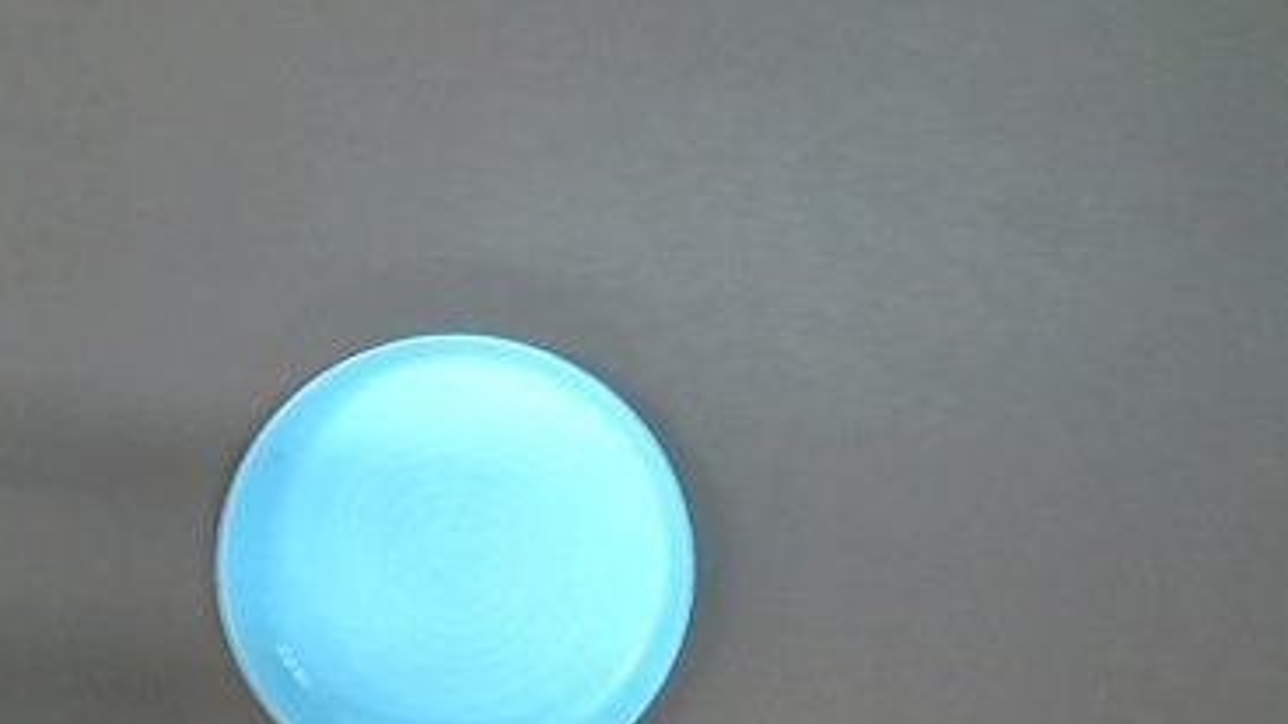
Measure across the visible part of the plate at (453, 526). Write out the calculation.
Real size ≈ 18.4 cm
Edge pixels: (218, 568), (691, 568)
Size in the image = 691 - 218 = 473 px
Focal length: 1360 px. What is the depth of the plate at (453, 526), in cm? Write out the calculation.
Distance from the camera = focal length * real size / size in the image = 1360 * 18.4 / 473 = 52.9 cm
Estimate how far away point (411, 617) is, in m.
0.541
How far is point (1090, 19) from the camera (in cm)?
50.7
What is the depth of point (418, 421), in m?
0.528
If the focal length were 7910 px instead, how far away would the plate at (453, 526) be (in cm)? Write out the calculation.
Distance from the camera = focal length * real size / size in the image = 7910 * 18.4 / 473 = 307.7 cm
